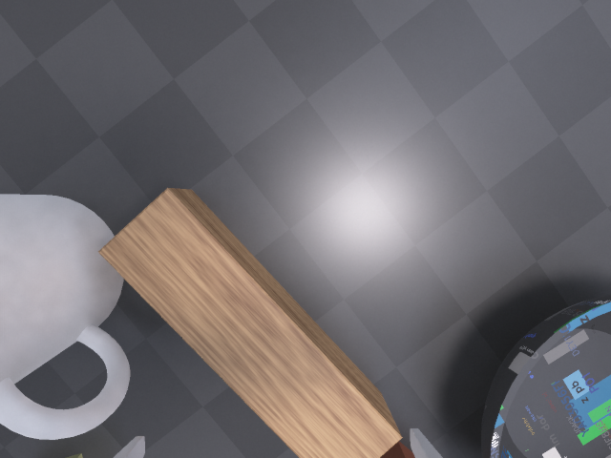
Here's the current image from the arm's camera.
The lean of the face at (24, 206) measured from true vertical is 0 deg.
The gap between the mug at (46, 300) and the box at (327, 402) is 10 millimetres.
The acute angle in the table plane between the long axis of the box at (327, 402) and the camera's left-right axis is 48 deg.
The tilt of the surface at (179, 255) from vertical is 90 deg.
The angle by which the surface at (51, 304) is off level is 90 deg.
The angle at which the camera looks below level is 85 deg.
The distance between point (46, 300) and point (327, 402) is 128 millimetres.
